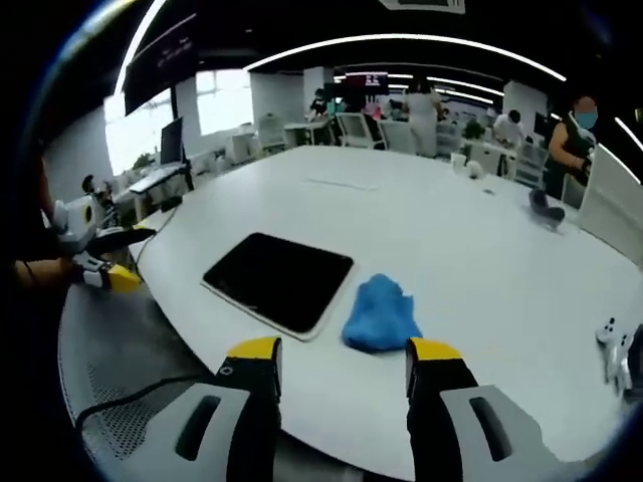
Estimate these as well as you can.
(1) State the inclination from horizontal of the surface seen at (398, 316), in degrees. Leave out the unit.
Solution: 29
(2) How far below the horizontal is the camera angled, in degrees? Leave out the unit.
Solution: 35
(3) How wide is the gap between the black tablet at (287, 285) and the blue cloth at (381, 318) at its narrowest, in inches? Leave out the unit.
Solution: 1.2
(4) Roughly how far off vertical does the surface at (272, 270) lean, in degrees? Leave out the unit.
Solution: 89
